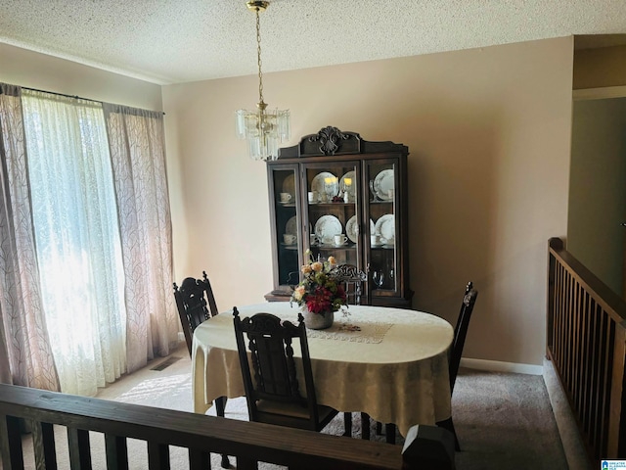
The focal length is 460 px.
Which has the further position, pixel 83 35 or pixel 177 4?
pixel 83 35

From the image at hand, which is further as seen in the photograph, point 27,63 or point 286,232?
point 286,232

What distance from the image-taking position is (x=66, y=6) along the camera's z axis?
2412 millimetres

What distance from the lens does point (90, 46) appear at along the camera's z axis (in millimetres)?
3152

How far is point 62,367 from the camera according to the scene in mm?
3357

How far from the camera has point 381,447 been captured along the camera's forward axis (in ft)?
2.88

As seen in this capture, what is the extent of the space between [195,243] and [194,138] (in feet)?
3.36

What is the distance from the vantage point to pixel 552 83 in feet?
11.0

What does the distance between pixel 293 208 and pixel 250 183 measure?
608 millimetres

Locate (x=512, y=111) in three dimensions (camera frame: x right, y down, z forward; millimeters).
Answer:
(1508, -938, 3459)

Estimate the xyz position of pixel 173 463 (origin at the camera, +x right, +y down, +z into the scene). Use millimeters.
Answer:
(-805, 1318, 2635)

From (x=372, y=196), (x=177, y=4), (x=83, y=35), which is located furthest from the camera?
(x=372, y=196)

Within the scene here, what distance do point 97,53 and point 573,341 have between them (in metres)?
3.69

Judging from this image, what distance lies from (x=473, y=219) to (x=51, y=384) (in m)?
3.36

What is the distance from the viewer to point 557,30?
3.13 metres

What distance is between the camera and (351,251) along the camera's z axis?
3.75 m

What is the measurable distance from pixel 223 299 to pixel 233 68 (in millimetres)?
2172

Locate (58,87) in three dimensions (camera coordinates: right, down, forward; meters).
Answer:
(-1.90, -1.10, 3.40)

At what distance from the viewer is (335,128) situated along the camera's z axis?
11.7ft

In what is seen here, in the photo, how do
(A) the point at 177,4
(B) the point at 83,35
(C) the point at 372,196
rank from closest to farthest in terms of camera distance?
1. (A) the point at 177,4
2. (B) the point at 83,35
3. (C) the point at 372,196

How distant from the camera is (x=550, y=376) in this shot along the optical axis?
3221mm

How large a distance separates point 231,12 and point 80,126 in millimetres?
1661

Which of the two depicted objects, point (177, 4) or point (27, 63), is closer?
point (177, 4)
